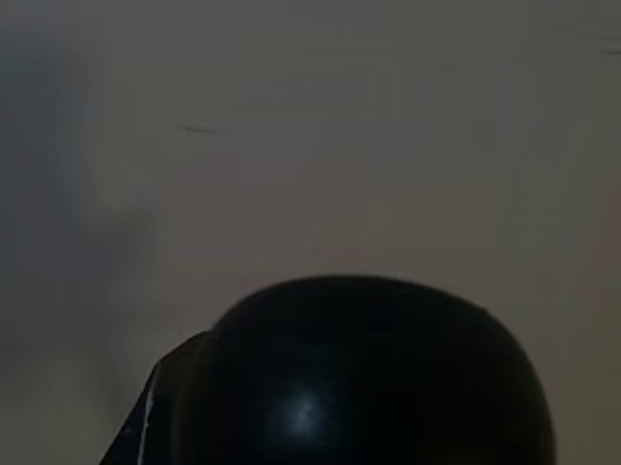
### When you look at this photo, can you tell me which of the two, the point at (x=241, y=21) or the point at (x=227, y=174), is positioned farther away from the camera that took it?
the point at (x=227, y=174)

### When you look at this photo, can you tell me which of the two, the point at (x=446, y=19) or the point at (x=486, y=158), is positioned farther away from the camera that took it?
the point at (x=486, y=158)

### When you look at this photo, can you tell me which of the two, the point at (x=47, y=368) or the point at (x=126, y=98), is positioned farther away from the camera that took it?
the point at (x=47, y=368)

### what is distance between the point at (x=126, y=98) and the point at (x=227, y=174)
about 48 millimetres

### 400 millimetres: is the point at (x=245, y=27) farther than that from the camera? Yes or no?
no

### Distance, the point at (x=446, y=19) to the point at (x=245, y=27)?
about 62 millimetres

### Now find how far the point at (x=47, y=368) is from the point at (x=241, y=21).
about 279 millimetres

